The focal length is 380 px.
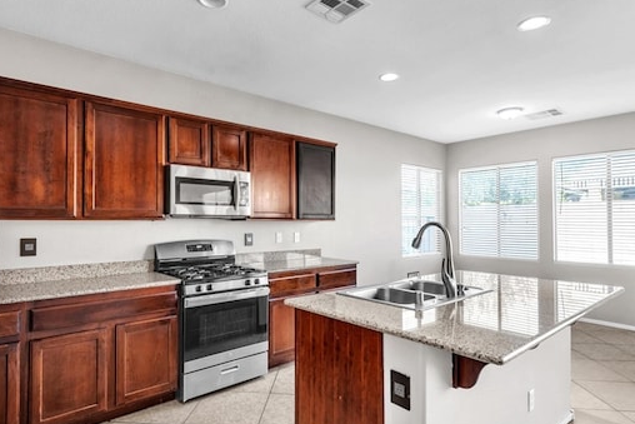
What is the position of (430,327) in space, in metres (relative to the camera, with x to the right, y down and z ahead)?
(0.44, 0.46, 1.55)

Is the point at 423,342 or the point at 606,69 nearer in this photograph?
the point at 423,342

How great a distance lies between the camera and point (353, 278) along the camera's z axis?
13.7ft

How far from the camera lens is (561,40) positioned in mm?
2911

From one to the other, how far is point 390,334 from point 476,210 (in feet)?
17.8

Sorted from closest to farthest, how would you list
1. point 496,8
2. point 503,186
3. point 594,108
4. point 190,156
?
point 496,8 → point 190,156 → point 594,108 → point 503,186

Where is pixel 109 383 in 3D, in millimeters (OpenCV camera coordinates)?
(-1382, 1134, 2453)

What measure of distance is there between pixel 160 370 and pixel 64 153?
1675 millimetres

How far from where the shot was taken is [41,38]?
2630mm

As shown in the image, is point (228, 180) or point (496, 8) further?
point (228, 180)

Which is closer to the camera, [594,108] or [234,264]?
[234,264]

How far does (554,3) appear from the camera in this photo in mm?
2392

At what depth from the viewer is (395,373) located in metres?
1.62

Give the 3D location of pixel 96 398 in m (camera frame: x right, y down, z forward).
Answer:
(-1.44, 1.21, 2.40)

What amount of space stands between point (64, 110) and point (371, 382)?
2601 millimetres

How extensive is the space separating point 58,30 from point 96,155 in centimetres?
89

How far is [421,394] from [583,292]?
145 centimetres

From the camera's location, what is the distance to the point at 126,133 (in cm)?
284

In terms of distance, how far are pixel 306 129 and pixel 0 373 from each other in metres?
3.55

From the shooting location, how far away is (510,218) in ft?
19.7

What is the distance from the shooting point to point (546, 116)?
502cm

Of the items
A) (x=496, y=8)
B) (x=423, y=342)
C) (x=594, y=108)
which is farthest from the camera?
(x=594, y=108)

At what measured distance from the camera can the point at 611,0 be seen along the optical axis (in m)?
2.39
